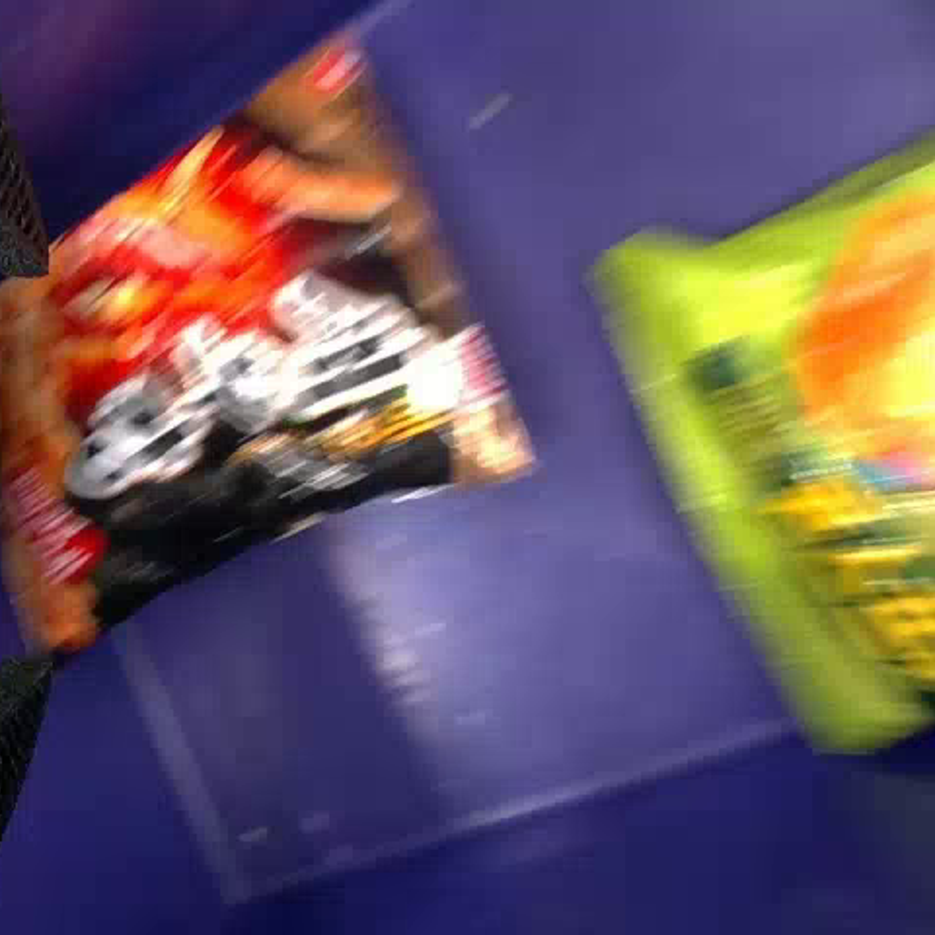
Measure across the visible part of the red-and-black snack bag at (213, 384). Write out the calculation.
Physical size ≈ 14.3 cm
Endpoints: (130, 187), (278, 537)
Size in pixels = √((278 - 130)² + (537 - 187)²) = 380 px
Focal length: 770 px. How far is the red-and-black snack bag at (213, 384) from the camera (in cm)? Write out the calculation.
Distance from the camera = focal length · physical size / size in pixels = 770 · 14.3 / 380 = 29.0 cm
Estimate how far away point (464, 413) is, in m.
0.25
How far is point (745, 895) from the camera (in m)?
0.20
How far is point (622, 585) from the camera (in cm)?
27.5
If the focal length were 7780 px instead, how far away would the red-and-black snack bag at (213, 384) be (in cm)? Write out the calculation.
Distance from the camera = focal length · physical size / size in pixels = 7780 · 14.3 / 380 = 292.8 cm
